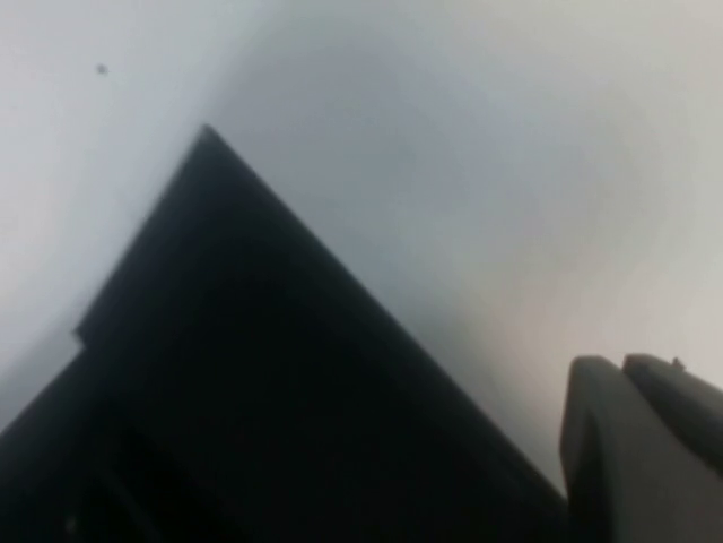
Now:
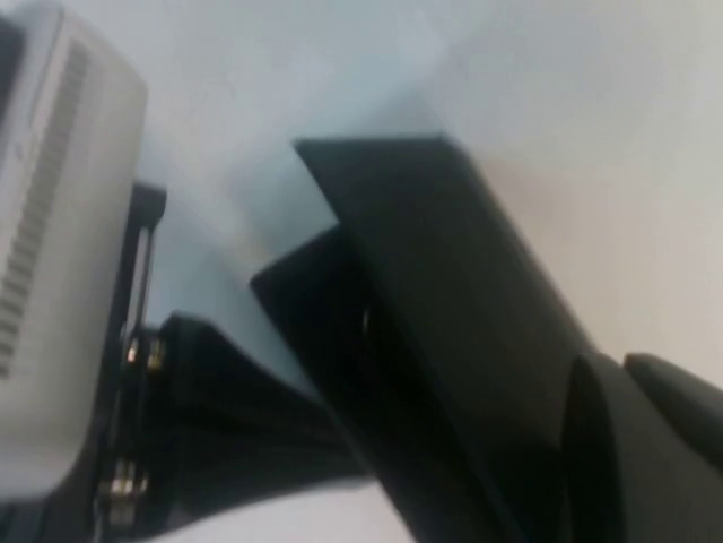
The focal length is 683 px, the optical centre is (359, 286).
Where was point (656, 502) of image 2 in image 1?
on the gripper
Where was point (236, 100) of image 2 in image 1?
out of view
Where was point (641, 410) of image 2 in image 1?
on the gripper
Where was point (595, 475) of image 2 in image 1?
on the gripper
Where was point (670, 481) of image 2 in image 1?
on the gripper
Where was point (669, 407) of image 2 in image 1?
on the gripper
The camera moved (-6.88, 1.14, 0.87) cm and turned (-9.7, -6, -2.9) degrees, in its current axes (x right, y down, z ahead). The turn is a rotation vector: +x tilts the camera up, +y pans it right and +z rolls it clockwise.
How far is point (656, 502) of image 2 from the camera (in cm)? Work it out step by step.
Same point in image 1: it moves with the camera, so can't triangulate
Estimated depth: about 6.0 cm
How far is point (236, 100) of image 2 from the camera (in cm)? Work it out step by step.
Same point in image 1: out of view, so can't triangulate
Estimated depth: about 25.8 cm
